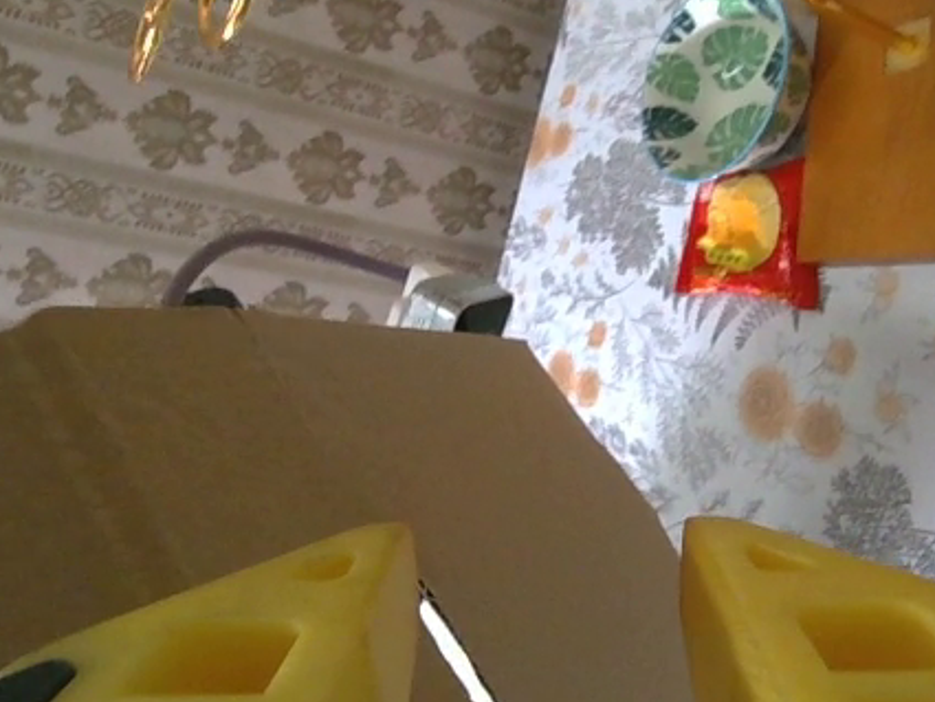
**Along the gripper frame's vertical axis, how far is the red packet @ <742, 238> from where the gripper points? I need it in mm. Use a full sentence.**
The TCP, moving up or down in the end effector's frame to center on the red packet @ <742, 238>, needs to go 141 mm down.

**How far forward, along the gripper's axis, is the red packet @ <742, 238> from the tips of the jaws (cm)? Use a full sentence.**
Only counting the approach direction, the red packet @ <742, 238> is forward of the fingertip plane by 38 cm.

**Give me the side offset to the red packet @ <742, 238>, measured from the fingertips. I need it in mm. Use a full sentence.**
I need to move sideways to line up with the red packet @ <742, 238>, and the move is 119 mm to the right.

